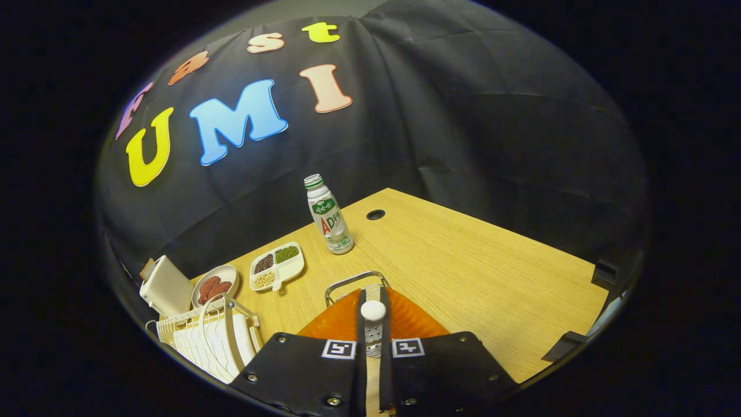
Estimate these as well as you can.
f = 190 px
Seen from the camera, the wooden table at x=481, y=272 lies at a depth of 0.256 m.
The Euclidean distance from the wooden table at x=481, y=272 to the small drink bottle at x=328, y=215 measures 0.295 m.
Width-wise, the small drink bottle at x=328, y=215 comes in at 0.059 m.
